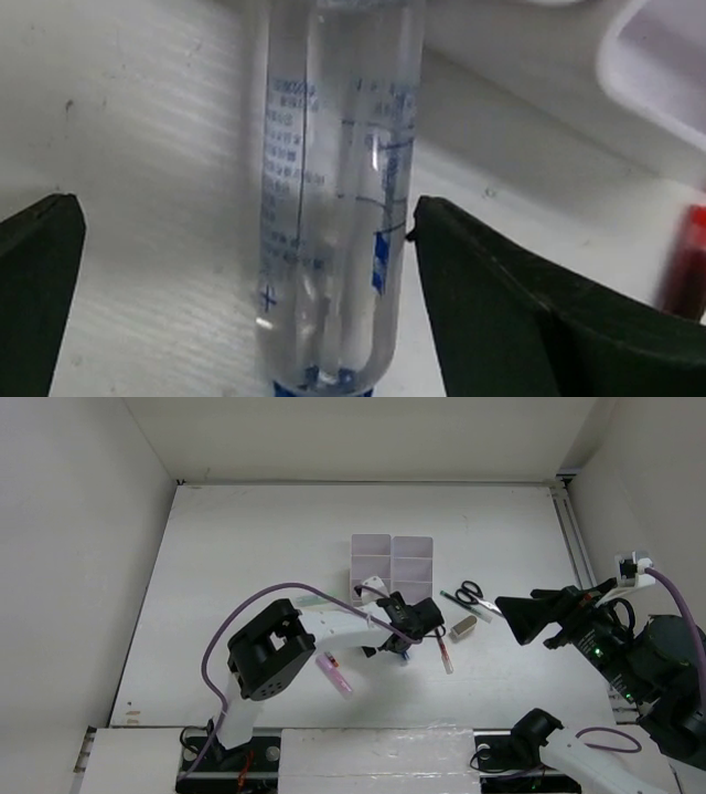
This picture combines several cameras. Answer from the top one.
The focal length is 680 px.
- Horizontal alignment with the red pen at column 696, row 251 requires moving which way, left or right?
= right
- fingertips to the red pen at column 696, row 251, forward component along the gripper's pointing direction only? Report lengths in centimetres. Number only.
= 0.7
